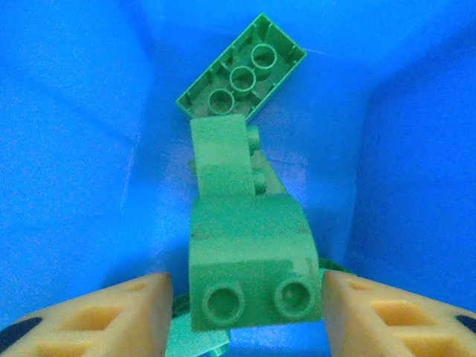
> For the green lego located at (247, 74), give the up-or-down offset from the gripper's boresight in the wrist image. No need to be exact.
6 centimetres up
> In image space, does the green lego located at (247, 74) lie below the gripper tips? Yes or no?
no
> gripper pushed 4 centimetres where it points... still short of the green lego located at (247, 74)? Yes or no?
yes
